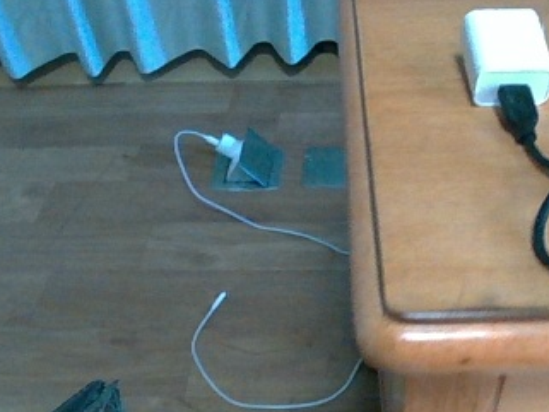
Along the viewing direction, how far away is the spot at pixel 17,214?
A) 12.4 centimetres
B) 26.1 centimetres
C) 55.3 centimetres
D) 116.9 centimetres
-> D) 116.9 centimetres
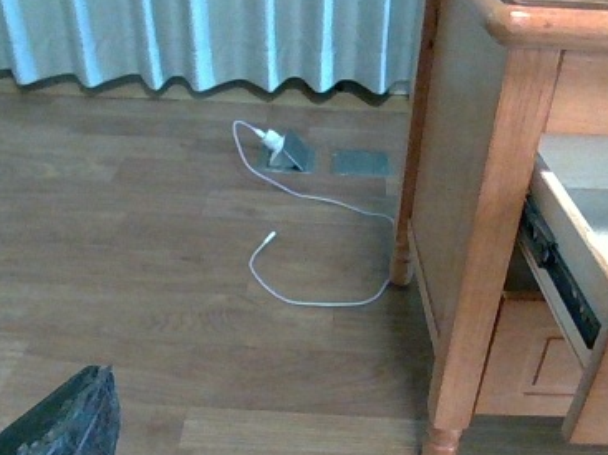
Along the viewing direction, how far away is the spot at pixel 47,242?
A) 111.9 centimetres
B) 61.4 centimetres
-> A) 111.9 centimetres
